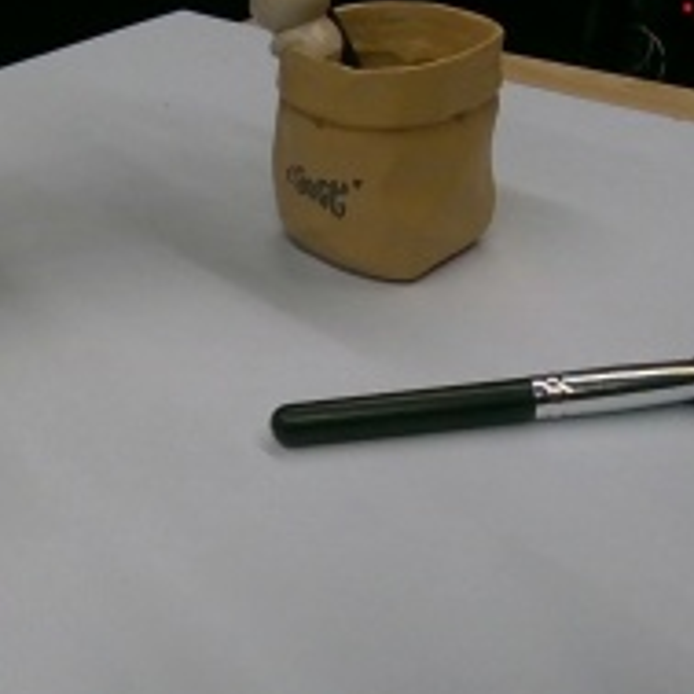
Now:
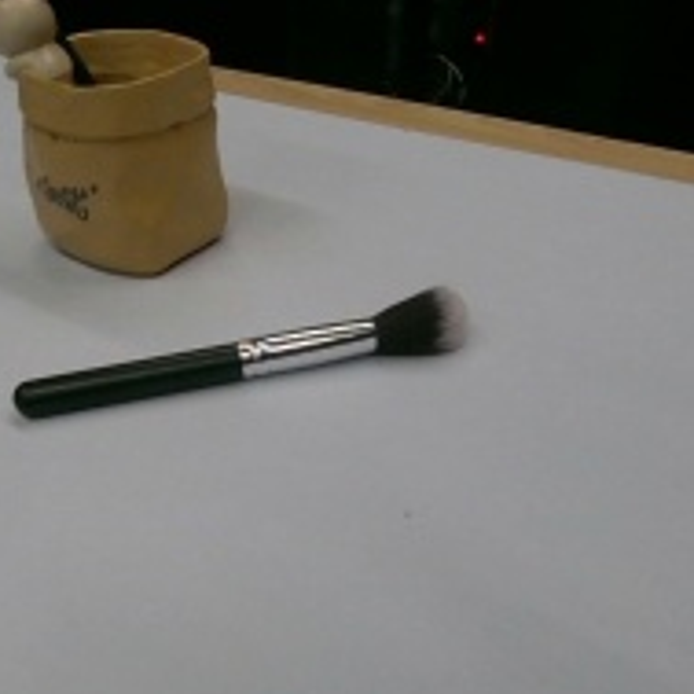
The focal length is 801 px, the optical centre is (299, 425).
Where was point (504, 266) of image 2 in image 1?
out of view
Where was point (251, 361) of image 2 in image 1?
[546, 402]
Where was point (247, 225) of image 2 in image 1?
[508, 227]
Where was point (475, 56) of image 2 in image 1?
[680, 27]
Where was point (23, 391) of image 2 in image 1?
[283, 416]
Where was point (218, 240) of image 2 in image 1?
[477, 244]
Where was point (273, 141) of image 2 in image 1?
[522, 127]
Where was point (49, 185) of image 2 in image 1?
[303, 175]
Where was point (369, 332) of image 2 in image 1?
[691, 377]
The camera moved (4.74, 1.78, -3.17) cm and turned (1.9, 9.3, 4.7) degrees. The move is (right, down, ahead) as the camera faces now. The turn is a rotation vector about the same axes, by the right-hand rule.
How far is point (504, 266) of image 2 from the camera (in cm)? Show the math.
In image 1: out of view, so can't triangulate
Depth by eye: about 32.1 cm
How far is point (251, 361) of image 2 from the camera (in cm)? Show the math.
In image 1: (546, 402)
Lens distortion: small
With the camera's turn undone = (546, 402) rotated by (-1.9, -9.3, -4.7) degrees = (408, 415)
Parallax in x = 408 - 251 = 157 px
Pixels from centre = 408 - 299 = 109 px
Depth = (focal length * move right - pixels from centre * move ahead) / parallax = (801 * 4.74 - 109 * (-3.17)) / 157 = (3796.74 - (-345.53)) / 157 = 4142.27 / 157 = 26.4 cm
